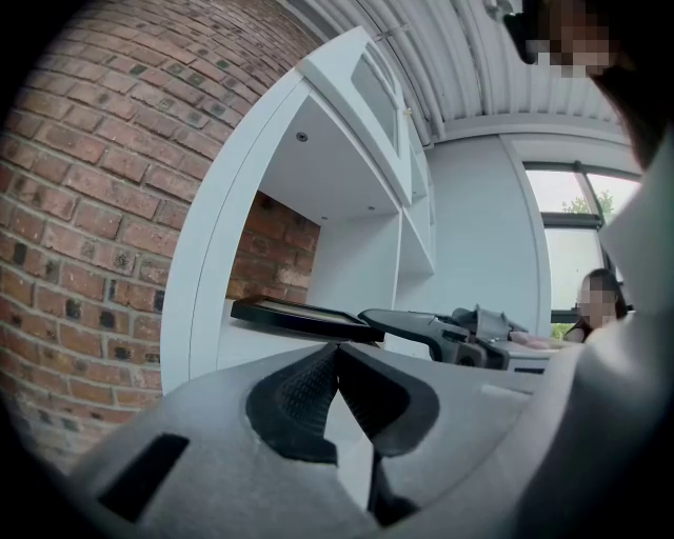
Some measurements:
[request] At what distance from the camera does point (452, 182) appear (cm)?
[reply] About 107.3 cm
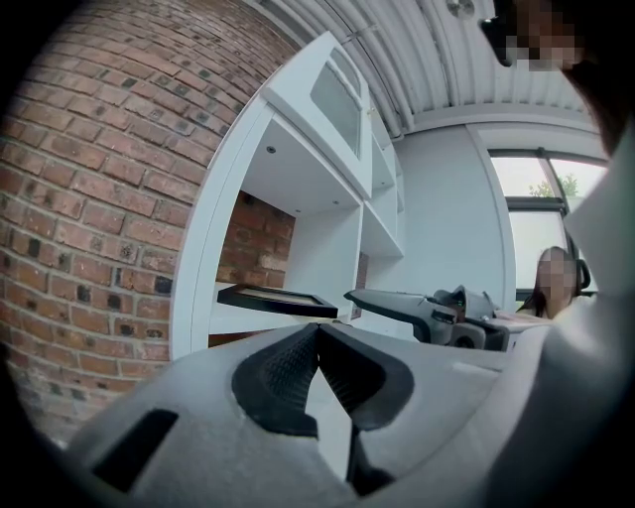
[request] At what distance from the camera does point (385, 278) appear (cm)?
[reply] About 90.0 cm
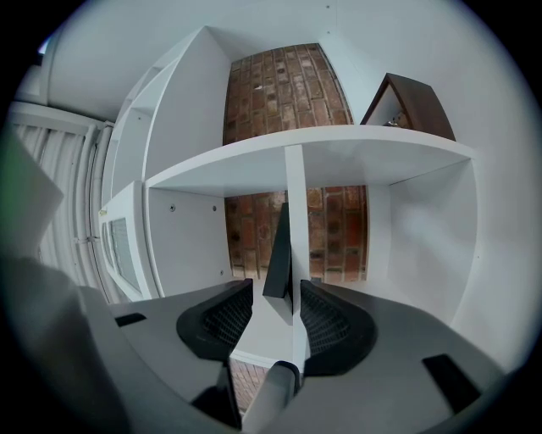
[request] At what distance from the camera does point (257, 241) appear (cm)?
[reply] About 43.8 cm
